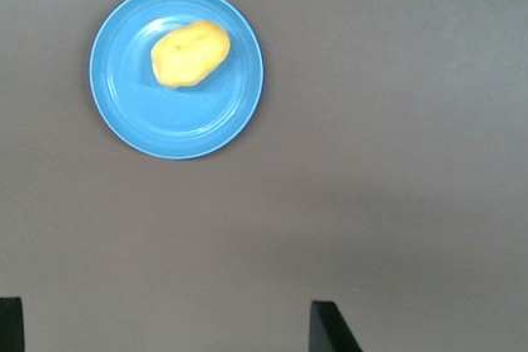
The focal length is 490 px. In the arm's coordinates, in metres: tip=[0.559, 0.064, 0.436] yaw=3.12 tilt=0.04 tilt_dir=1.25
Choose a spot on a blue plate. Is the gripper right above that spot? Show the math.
Blue plate: pixel (184, 122)
Where the gripper would land: (194, 128)
Offset right in the image ≈ -0.012 m
Offset up in the image ≈ 0.008 m
Image right, in the arm's axes = (cos(yaw), sin(yaw)) = (cos(3.12), sin(3.12)) = (-1.000, 0.022)
Image up, in the arm's axes = (-sin(yaw), cos(yaw)) = (-0.022, -1.000)
Move = offset right · image right + offset up · image up = -0.012 · (-1.000, 0.022) + 0.008 · (-0.022, -1.000) = (0.012, -0.008) m
Goal = tip + move = (0.559, 0.064) + (0.012, -0.008) = (0.571, 0.056) m
Distance to move = √(0.012² + (-0.008)²) = 0.014 m
Lined up (within 0.02 m)? 0.014 < 0.02, so yes
